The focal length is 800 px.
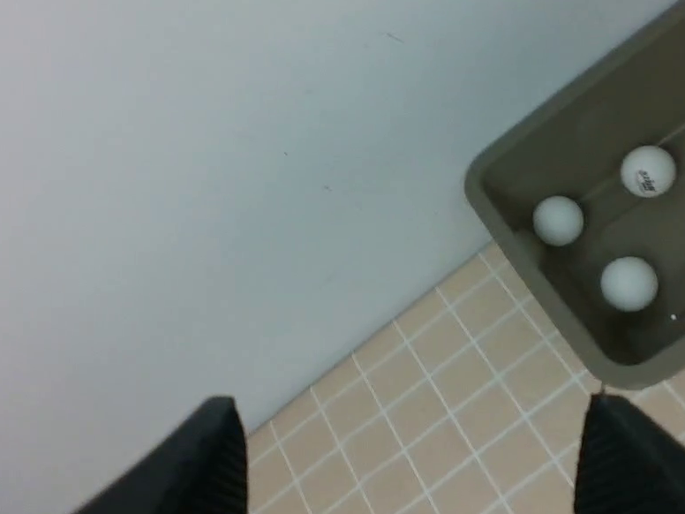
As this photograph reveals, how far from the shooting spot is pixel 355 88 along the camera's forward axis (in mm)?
532

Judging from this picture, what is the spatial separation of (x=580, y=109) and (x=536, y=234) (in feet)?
0.345

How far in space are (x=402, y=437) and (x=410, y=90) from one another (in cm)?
27.8

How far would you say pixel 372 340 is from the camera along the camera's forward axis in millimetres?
705

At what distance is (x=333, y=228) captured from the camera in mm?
609

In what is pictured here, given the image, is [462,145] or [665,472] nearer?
[665,472]

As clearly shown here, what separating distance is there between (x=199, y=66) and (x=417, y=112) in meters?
0.164

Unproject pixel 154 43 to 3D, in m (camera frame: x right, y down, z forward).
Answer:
(-0.106, -0.120, 0.457)

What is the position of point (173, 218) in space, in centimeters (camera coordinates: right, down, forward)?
(-11.3, -2.6, 54.3)

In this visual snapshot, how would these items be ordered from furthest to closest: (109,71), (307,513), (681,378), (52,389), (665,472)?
(307,513)
(52,389)
(681,378)
(109,71)
(665,472)

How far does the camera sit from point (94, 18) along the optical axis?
17.12 inches

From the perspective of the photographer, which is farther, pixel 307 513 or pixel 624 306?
pixel 307 513

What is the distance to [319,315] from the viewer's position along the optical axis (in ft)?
2.191

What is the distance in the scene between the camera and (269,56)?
0.491m

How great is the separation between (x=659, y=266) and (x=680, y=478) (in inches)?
21.47

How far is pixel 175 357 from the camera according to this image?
2.071ft

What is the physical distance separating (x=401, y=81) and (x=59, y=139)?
0.725ft

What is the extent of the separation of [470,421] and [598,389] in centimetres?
10.3

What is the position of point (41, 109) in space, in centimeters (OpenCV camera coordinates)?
(-16.7, -8.2, 45.7)

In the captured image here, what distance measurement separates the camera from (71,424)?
635 millimetres

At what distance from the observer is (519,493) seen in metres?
0.575

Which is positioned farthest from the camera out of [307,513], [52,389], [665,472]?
[307,513]

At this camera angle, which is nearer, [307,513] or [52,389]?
[52,389]
